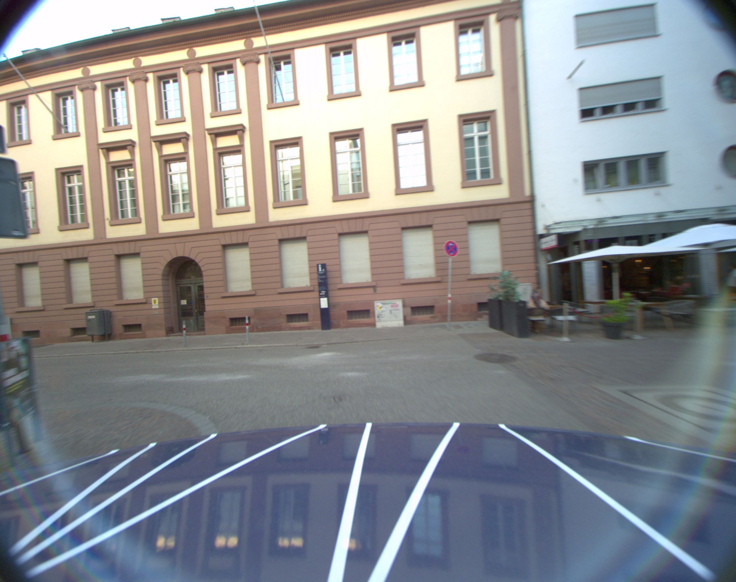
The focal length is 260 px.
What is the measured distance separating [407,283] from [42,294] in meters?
17.7

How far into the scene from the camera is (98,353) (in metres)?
10.2

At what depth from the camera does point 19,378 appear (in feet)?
9.89

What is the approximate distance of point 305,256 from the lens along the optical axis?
11.5 m

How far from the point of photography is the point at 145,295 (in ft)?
39.6

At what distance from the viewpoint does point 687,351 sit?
571 centimetres

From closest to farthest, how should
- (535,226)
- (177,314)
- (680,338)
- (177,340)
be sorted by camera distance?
(680,338), (535,226), (177,340), (177,314)

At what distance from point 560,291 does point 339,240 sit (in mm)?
10032

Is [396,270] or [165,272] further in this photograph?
[165,272]

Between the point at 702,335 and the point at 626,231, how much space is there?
4883 mm

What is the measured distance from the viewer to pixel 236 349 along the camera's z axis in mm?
9107

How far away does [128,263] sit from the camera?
12365 millimetres

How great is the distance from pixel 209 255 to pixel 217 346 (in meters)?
4.42

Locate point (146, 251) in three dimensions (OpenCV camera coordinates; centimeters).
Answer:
(-1036, -194, 1200)

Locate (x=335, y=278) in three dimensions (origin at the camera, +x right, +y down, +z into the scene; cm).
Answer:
(-146, -65, 1110)

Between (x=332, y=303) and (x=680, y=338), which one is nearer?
(x=680, y=338)

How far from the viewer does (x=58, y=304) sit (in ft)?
41.2

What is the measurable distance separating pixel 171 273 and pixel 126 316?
2.80m

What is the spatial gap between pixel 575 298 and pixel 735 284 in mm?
4952

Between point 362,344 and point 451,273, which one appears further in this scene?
point 451,273

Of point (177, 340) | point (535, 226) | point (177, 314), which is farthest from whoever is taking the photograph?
point (177, 314)

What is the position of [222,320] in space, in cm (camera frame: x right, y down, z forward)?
(-660, 119, 1162)

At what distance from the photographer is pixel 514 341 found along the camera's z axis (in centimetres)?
711
